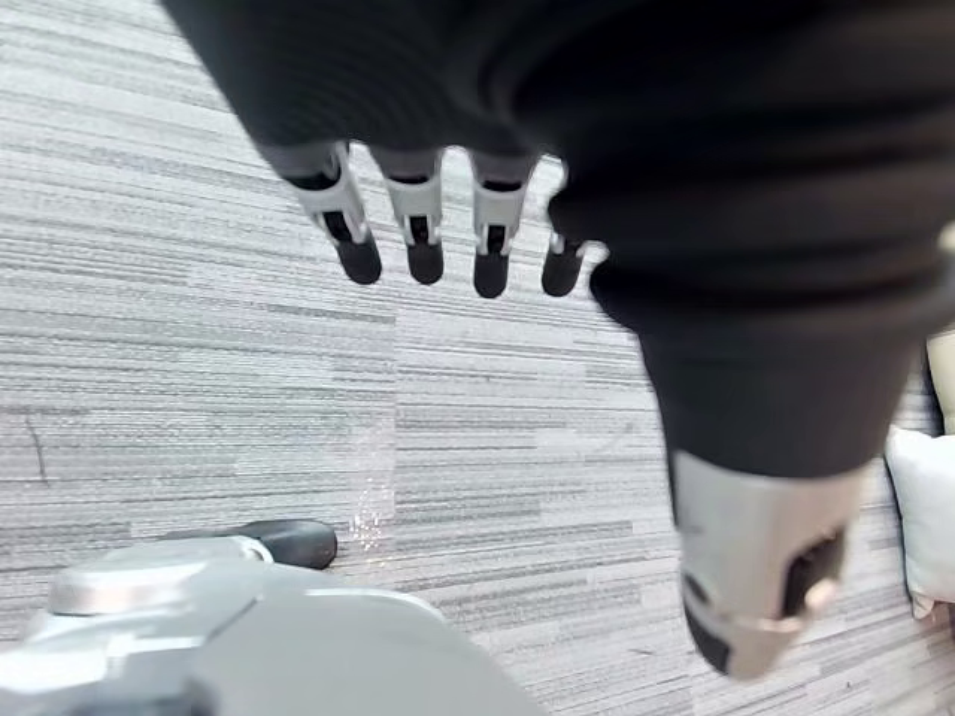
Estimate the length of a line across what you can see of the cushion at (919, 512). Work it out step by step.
Real span ≈ 38.7 cm
Edges: (919, 433), (919, 618)
Span in the image = 618 − 433 = 185 px
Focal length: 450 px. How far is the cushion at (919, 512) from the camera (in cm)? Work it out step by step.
Distance from the camera = focal length × real span / span in the image = 450 × 38.7 / 185 = 94.1 cm
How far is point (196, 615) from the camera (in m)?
0.18
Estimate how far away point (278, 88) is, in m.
0.07
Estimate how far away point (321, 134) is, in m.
0.08
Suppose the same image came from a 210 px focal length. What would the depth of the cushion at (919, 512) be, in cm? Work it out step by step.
Distance from the camera = focal length × real span / span in the image = 210 × 38.7 / 185 = 43.9 cm
